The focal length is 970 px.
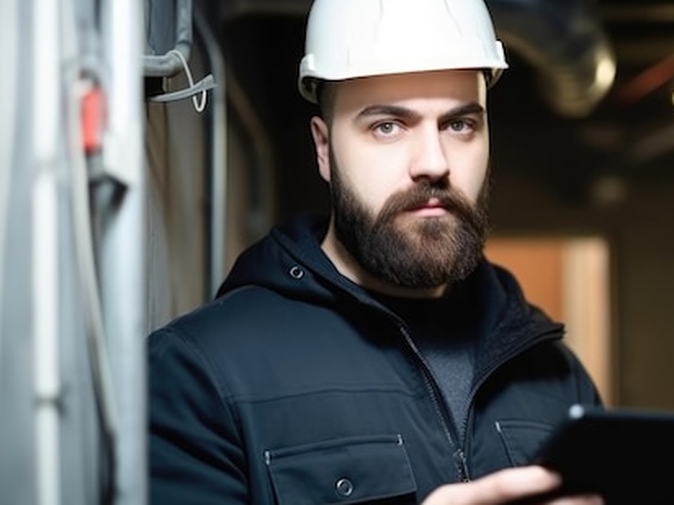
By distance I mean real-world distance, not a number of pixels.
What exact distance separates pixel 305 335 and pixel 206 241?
1072 millimetres

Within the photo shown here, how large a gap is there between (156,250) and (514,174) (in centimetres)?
527

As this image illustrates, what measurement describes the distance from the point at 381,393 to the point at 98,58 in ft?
1.91

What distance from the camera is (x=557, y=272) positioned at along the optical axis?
8.77 metres

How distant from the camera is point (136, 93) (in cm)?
91

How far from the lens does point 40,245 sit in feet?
2.62

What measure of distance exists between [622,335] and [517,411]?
18.7 feet

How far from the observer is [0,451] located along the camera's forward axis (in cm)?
82

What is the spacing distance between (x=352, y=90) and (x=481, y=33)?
210mm

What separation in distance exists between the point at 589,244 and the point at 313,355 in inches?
243

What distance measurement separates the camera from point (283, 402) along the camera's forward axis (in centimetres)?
124

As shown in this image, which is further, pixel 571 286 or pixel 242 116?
pixel 571 286

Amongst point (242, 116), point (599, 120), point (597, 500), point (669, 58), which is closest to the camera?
point (597, 500)

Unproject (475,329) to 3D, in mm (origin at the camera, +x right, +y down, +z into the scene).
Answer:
(207, 115, 1439)

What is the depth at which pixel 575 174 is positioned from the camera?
6.58 m

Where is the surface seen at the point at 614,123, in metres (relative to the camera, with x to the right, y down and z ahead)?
(1.76, -0.82, 6.11)

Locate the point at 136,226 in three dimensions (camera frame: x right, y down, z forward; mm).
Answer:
(-185, -24, 908)

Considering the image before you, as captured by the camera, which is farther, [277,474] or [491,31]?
[491,31]

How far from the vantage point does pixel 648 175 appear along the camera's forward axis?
6797 millimetres

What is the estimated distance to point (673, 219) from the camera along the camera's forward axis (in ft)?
22.2

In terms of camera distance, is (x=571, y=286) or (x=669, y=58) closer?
(x=669, y=58)

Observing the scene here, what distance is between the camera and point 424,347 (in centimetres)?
139

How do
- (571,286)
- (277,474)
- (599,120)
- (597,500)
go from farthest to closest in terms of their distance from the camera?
(571,286)
(599,120)
(277,474)
(597,500)
